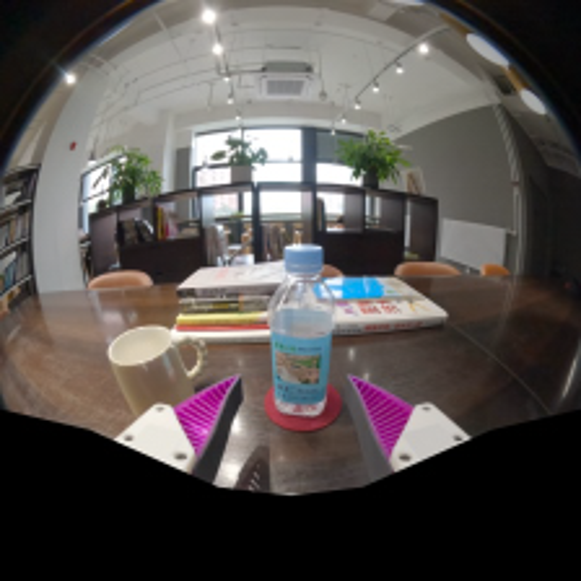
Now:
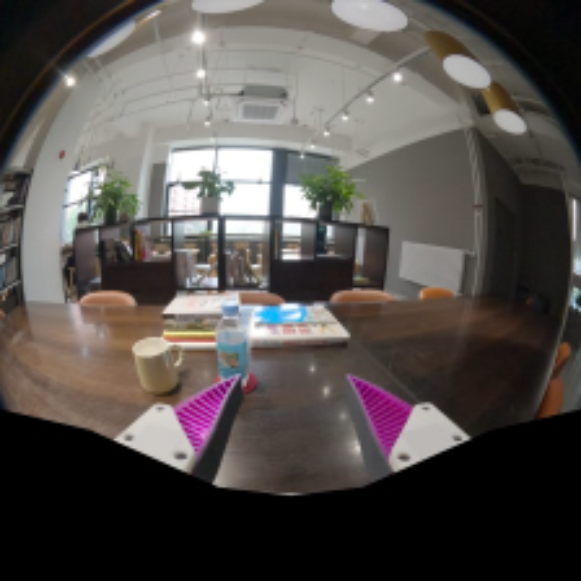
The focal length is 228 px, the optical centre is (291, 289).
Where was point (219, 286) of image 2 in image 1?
[255, 261]
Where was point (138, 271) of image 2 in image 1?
[162, 250]
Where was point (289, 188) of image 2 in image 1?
[321, 166]
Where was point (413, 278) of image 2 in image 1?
[455, 258]
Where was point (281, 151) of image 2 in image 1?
[310, 130]
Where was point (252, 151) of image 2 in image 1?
[280, 131]
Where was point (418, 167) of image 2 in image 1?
[453, 142]
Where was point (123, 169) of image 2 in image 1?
[144, 157]
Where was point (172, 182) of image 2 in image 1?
[198, 166]
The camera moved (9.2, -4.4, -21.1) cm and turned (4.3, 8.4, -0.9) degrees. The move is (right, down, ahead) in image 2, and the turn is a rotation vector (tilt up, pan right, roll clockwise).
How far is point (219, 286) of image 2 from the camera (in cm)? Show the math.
Same point in image 1: (255, 261)
Lens distortion: small
Corrected for the turn = (255, 261) rotated by (-4.3, -8.4, 0.9) degrees = (220, 277)
Shift in y = 277 - 286 = -9 px, too small to triangulate
Depth ≈ 165.2 cm
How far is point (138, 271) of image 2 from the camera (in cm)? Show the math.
Same point in image 1: (162, 250)
Lens distortion: too large to triangulate
Depth ≈ 147.7 cm
